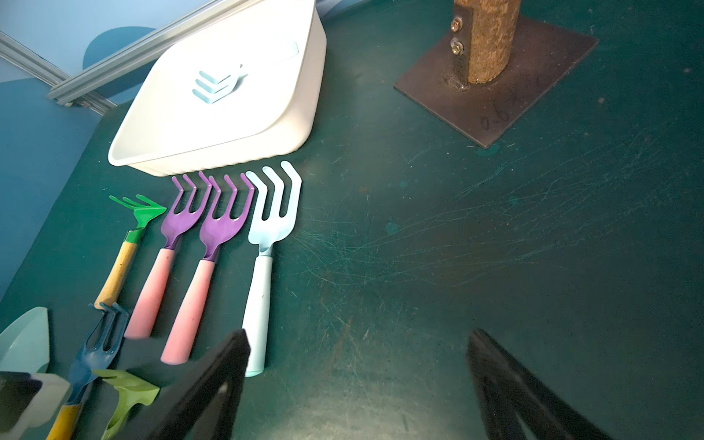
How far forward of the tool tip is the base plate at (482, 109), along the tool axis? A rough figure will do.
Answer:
0.22 metres
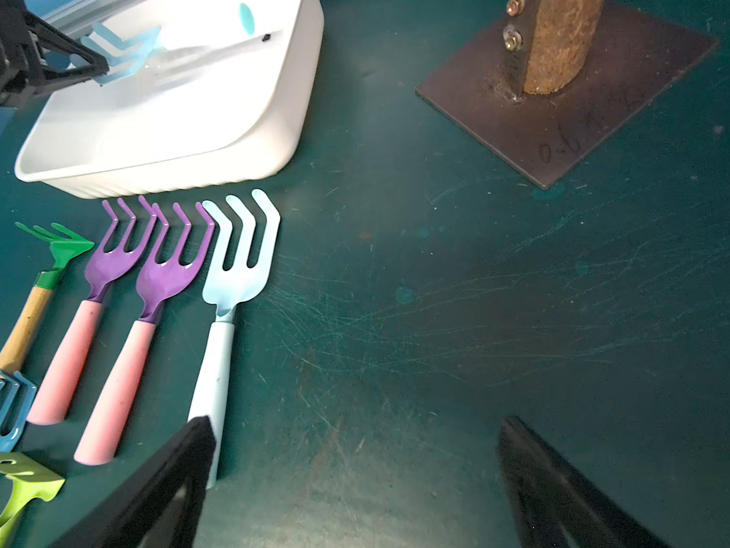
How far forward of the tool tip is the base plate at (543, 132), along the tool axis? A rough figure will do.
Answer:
0.19 metres
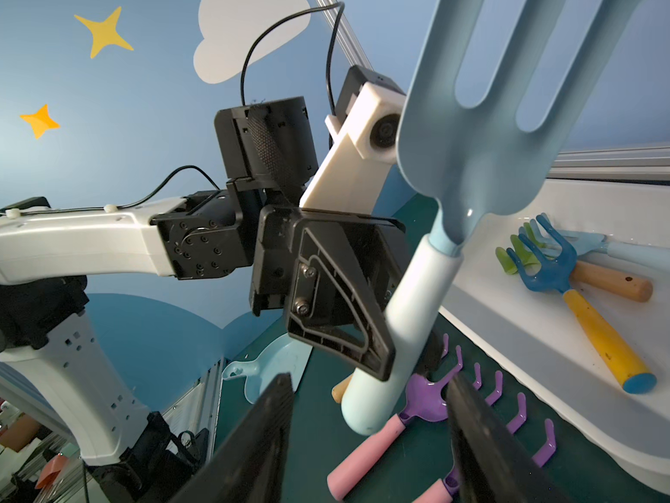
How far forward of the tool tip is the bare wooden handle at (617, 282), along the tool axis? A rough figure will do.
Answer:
0.20 metres
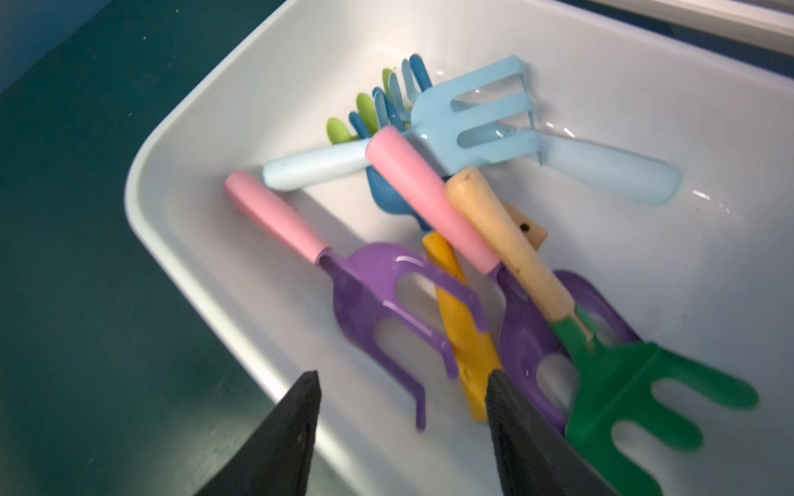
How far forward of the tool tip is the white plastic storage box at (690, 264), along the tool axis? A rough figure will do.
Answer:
0.09 metres
